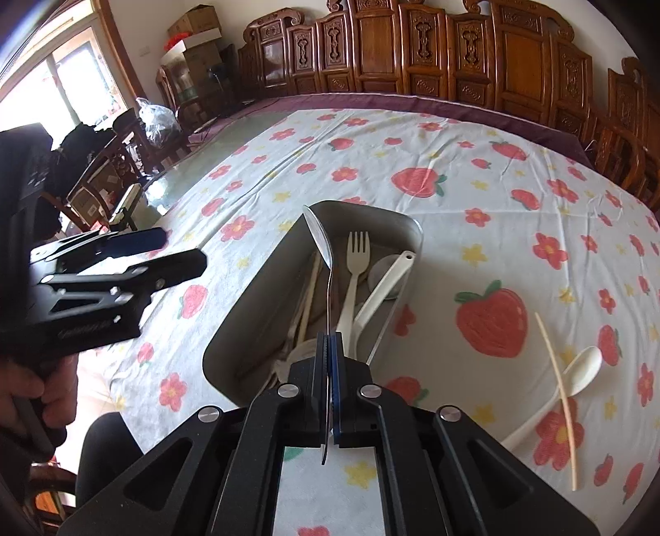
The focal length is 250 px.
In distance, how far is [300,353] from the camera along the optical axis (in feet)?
0.654

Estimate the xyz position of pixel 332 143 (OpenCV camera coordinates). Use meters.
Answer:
(0.008, -0.268, 0.455)

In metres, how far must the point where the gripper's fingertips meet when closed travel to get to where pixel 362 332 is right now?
0.102

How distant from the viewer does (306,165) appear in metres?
0.422

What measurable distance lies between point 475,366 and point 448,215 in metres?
0.188

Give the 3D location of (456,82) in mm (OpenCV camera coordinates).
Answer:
(570, -870, 768)

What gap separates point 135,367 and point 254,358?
19.0 cm

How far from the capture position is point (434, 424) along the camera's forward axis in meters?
0.065

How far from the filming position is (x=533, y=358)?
6.64 inches

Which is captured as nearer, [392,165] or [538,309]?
[538,309]

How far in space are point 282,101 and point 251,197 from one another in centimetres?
119.3

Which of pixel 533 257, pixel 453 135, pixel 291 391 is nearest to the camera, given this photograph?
pixel 291 391

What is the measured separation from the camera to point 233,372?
212 mm

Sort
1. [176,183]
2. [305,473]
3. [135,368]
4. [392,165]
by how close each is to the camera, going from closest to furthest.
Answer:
[305,473]
[135,368]
[392,165]
[176,183]

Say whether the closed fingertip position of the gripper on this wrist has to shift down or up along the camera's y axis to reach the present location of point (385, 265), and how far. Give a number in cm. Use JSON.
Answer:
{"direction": "up", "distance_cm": 4.9}

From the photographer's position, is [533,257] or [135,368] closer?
[533,257]

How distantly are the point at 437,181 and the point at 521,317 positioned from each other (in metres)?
0.227

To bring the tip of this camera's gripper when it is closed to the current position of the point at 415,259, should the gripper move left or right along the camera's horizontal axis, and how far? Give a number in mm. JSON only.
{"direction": "right", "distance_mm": 69}

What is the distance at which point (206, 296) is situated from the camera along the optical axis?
0.951 feet

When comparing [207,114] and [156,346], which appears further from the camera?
[207,114]

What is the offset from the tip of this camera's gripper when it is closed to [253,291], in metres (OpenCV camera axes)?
(-0.067, -0.025, 0.090)

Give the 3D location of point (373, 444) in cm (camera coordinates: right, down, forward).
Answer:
(1.4, 5.2, 6.7)

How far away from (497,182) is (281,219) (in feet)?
1.097

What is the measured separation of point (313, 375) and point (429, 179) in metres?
0.342

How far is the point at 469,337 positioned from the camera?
0.199 meters

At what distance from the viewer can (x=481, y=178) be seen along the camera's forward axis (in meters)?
0.318

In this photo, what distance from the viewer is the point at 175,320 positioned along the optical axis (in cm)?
27.9
